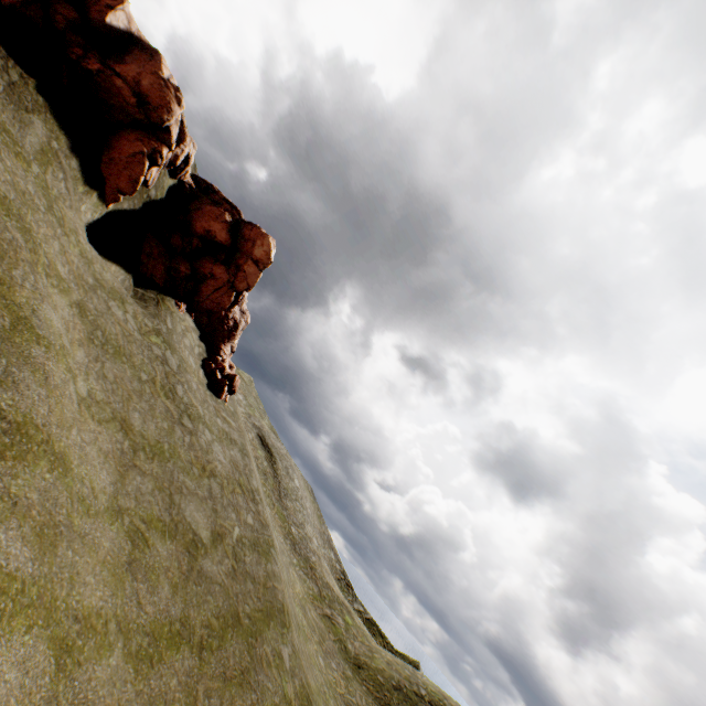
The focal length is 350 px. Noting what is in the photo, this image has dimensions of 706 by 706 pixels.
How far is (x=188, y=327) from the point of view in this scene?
22875 millimetres

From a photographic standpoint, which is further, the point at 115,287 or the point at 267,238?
the point at 267,238

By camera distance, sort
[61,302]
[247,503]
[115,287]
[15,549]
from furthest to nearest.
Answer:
[247,503] → [115,287] → [61,302] → [15,549]

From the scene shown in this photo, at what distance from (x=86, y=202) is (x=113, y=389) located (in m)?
8.71

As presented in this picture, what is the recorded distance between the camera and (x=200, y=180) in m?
25.4

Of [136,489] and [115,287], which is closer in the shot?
[136,489]

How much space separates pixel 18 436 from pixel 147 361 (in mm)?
9159

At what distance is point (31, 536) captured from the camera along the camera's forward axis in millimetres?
7098

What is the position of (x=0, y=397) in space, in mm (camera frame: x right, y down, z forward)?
(-7465, 946, 7477)

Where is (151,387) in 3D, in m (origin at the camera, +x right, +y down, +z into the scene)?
(-9.00, 1.55, 15.79)

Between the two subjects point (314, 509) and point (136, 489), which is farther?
point (314, 509)

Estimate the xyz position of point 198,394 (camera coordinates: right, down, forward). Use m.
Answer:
(-8.82, 2.35, 20.09)

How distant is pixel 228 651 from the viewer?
41.6ft

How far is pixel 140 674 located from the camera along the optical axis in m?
9.05

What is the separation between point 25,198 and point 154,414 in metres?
8.74

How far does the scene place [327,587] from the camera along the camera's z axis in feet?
112

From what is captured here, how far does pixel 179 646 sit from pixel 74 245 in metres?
14.5

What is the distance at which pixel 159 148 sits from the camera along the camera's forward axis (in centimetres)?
1711

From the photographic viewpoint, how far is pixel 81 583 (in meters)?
8.12

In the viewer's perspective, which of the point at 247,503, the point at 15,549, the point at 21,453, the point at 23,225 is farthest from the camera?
the point at 247,503

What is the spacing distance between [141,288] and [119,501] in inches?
485

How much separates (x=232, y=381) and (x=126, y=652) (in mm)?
16900

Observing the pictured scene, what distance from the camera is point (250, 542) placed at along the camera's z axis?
17781 millimetres
